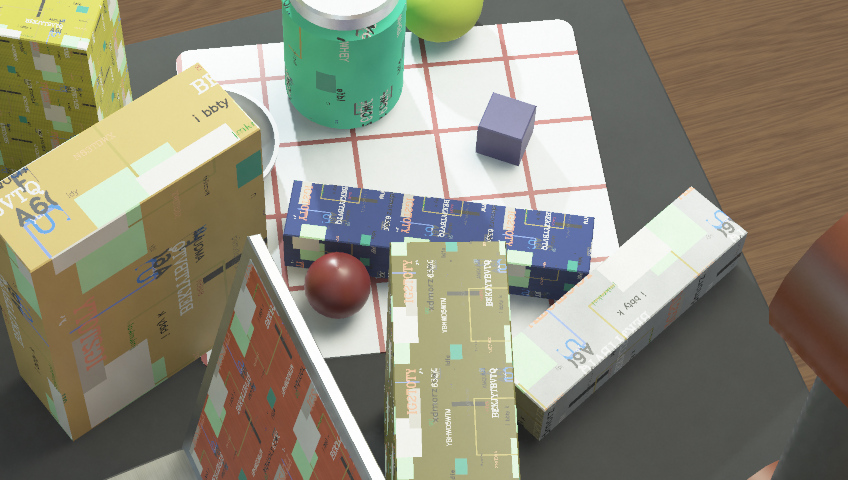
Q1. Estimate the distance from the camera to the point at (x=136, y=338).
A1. 123 centimetres.

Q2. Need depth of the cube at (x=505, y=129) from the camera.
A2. 136 centimetres.

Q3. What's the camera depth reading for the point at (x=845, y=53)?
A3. 241 centimetres.

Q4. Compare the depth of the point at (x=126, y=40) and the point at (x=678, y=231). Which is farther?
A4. The point at (x=126, y=40).

